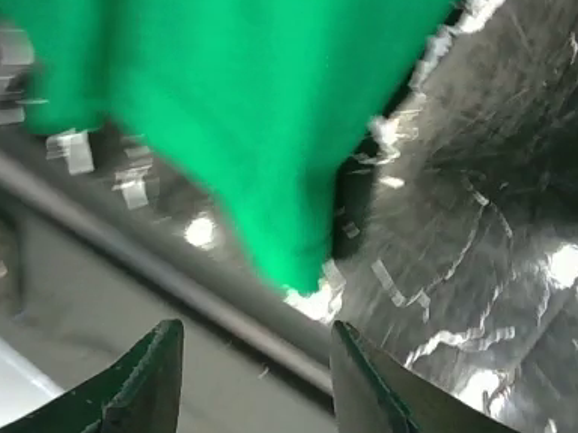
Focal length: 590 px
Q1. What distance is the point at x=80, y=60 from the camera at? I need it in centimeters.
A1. about 21.1 centimeters

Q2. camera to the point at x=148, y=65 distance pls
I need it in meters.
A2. about 0.206 meters

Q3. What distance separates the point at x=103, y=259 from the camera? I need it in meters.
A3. about 0.275 meters

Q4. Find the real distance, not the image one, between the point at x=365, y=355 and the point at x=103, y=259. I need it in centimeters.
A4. about 19.0 centimeters

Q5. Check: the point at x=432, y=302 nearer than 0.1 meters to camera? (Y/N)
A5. N

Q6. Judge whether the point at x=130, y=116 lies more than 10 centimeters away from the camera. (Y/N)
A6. Y

